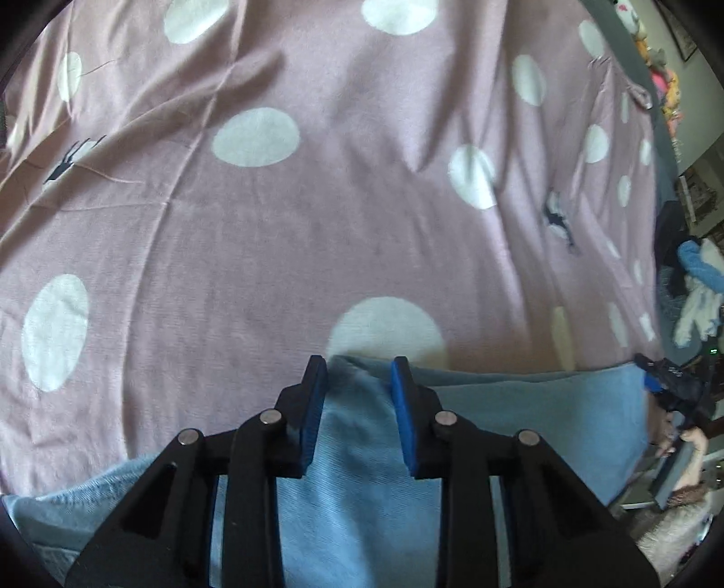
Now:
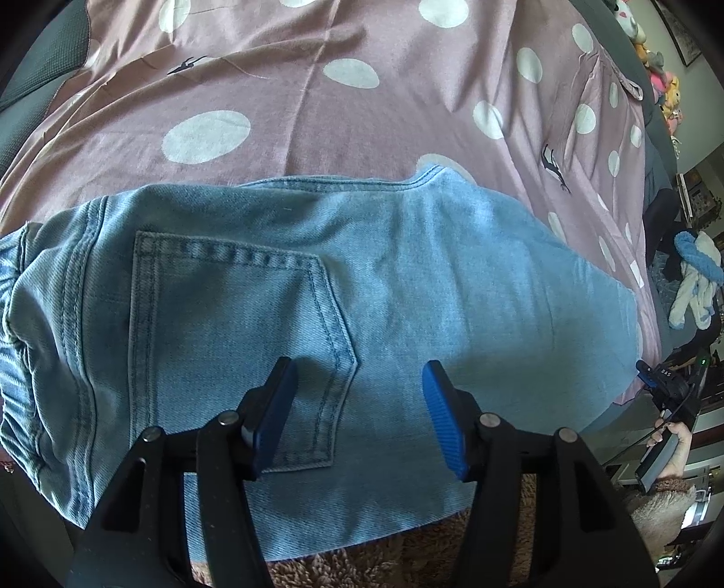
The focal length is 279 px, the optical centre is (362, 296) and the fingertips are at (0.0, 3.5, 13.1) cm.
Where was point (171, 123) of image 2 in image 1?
[27, 301]
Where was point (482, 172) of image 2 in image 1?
[454, 296]
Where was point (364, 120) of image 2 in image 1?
[243, 256]
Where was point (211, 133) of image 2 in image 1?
[54, 332]
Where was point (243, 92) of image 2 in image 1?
[93, 225]
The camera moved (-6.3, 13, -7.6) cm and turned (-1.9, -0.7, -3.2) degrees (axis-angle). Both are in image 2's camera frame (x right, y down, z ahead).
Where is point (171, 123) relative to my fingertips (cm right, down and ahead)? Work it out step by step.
Match in image 1: (27, 301)
Lens distortion: too large to triangulate
Estimated depth: about 15.2 cm
Right of the camera: about -15.4 cm
Down from the camera: about -13.9 cm
From the fingertips = (right, down, depth) - fingertips = (-15.4, -13.9, 15.2) - (0.0, 3.5, 13.1) = (-15.4, -17.4, 2.1) cm
Between the fingers? no
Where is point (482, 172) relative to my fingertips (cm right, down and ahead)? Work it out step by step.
Match in image 1: (454, 296)
Lens distortion: too large to triangulate
Estimated depth: about 25.0 cm
Right of the camera: about 12.5 cm
Down from the camera: about -12.9 cm
From the fingertips = (right, down, depth) - fingertips = (12.5, -12.9, 25.0) - (0.0, 3.5, 13.1) = (12.5, -16.4, 11.9) cm
Between the fingers? no
